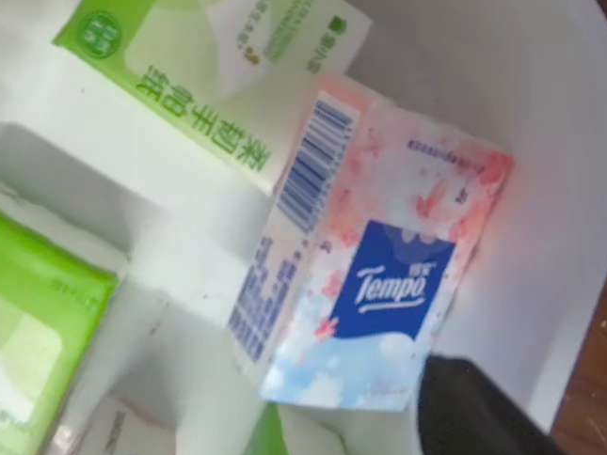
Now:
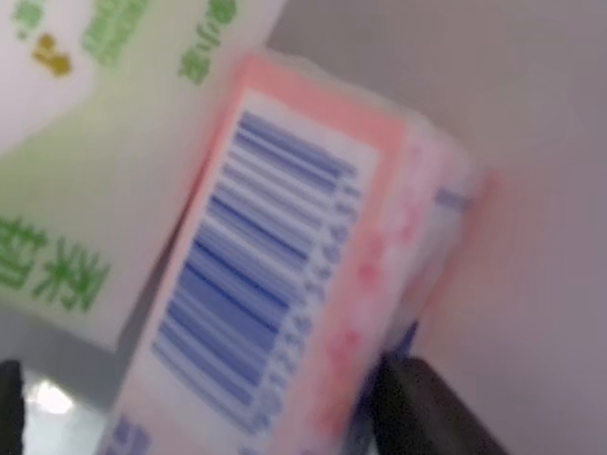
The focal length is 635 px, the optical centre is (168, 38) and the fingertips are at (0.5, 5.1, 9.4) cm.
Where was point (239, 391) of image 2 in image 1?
[305, 216]
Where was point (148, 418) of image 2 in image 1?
[273, 234]
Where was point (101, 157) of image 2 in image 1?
[271, 102]
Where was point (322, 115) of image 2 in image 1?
[342, 96]
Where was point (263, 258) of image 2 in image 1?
[319, 161]
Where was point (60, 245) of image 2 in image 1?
[249, 138]
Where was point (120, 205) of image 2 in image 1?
[279, 125]
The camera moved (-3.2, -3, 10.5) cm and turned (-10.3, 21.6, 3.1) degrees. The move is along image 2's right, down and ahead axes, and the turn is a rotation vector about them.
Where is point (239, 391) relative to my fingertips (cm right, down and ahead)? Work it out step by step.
Same point in image 1: (305, 216)
Lens distortion: small
With the camera's turn undone = (305, 216) rotated by (10.3, -21.6, -3.1) degrees = (68, 94)
Shift in y = 94 - 391 = -297 px
Pixels from centre = 94 - 38 = 56 px
Depth = (focal length × move down - pixels from centre × move ahead) / shift = (635 × (-3) - 56 × 10.5) / (-297) = (-1905 - 588) / (-297) = -2493 / (-297) = 8.4 cm
Right of the camera ≈ 0.9 cm
Down from the camera ≈ 4.3 cm
From the fingertips = (right, down, depth) - fingertips = (0.9, 4.3, 8.4) - (0.5, 5.1, 9.4) = (0.4, -0.8, -1.0) cm
Is that point where the fingertips would close? maybe
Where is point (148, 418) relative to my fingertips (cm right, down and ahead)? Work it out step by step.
Same point in image 1: (273, 234)
Lens distortion: small
With the camera's turn undone = (273, 234) rotated by (10.3, -21.6, -3.1) degrees = (38, 115)
Shift in y = 115 - 418 = -303 px
Pixels from centre = 115 - 38 = 77 px
Depth = (focal length × move down - pixels from centre × move ahead) / shift = (635 × (-3) - 77 × 10.5) / (-303) = (-1905 - 808.5) / (-303) = -2713.5 / (-303) = 9.0 cm
Right of the camera ≈ -0.3 cm
Down from the camera ≈ 5.0 cm
From the fingertips = (right, down, depth) - fingertips = (-0.3, 5.0, 9.0) - (0.5, 5.1, 9.4) = (-0.8, -0.1, -0.4) cm
Is that point where the fingertips would close? yes
